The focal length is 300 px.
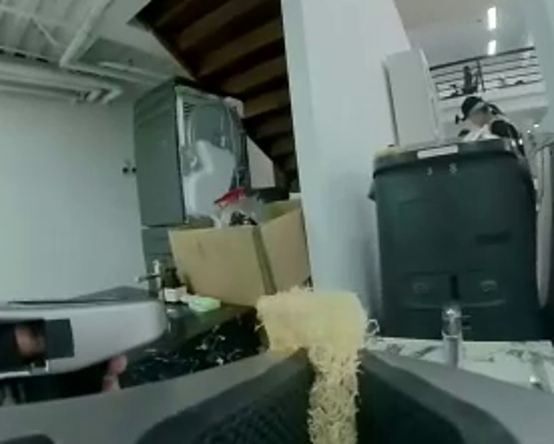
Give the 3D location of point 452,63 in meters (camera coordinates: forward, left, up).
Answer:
(4.416, -3.073, 2.857)

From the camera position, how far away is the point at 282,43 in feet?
6.57

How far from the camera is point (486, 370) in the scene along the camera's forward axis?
540mm

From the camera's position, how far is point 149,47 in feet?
7.65

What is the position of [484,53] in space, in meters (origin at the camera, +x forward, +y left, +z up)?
(4.082, -3.578, 2.989)

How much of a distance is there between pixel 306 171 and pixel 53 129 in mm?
2991

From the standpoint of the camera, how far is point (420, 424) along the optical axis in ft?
0.22

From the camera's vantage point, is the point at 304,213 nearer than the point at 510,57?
Yes

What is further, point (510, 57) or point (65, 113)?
point (510, 57)

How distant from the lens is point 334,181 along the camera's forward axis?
45.29 inches

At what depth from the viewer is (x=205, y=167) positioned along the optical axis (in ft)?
5.82

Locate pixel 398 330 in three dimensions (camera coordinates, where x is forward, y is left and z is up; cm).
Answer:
(103.0, -43.4, -40.7)

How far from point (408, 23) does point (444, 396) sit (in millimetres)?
5753

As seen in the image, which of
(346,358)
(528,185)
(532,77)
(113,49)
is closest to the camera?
(346,358)

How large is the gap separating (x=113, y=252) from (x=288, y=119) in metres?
2.28

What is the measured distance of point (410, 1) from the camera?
3872 millimetres

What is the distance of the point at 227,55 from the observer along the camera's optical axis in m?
2.22

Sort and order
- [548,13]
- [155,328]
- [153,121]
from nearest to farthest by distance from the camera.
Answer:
[155,328] → [548,13] → [153,121]

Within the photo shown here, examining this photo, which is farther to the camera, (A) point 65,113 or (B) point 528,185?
(A) point 65,113

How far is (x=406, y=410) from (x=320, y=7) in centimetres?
152.2

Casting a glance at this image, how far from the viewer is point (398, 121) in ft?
6.29

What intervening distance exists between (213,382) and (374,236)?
145.3 centimetres

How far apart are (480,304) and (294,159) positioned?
8.625ft
